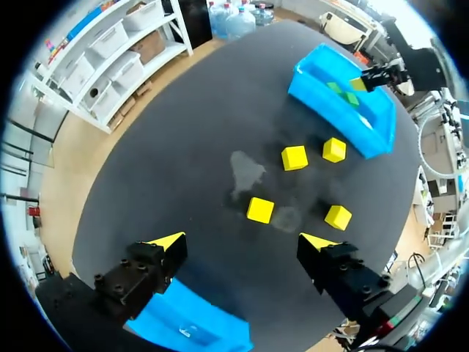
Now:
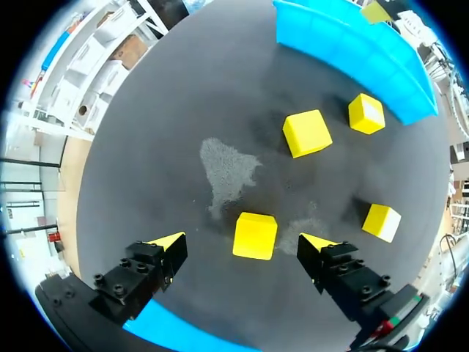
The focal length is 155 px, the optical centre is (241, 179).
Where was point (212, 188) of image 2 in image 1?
[236, 181]
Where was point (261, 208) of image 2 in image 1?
[263, 197]
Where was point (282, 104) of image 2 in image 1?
[283, 138]
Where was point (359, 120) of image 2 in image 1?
[328, 154]
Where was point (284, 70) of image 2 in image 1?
[288, 115]
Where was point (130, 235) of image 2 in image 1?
[159, 209]
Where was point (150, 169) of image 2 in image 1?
[190, 162]
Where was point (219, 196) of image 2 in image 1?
[240, 186]
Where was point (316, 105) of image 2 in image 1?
[302, 142]
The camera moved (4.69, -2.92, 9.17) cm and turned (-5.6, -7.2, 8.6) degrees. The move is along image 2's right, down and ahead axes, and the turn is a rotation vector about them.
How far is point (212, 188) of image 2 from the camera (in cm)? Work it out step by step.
Same point in image 1: (236, 181)
Lens distortion: small
Without the rotation = (236, 181) rotated by (5.6, 7.2, -8.6) degrees = (255, 165)
Shift in x = 255 - 212 = 43 px
Pixels from centre = 255 - 241 = 14 px
Depth = (focal length * move right - pixels from centre * move ahead) / shift = (155 * 4.69 - 14 * 9.17) / 43 = (726.95 - 128.38) / 43 = 598.57 / 43 = 13.9 cm
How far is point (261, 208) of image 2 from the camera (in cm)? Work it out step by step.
Same point in image 1: (263, 197)
Lens distortion: small
Without the rotation = (263, 197) rotated by (5.6, 7.2, -8.6) degrees = (284, 177)
Shift in y = 177 - 208 = -31 px
Pixels from centre = 177 - 179 = -2 px
Depth = (focal length * move down - pixels from centre * move ahead) / shift = (155 * (-2.92) - (-2) * 9.17) / (-31) = (-452.6 - (-18.34)) / (-31) = -434.26 / (-31) = 14.0 cm
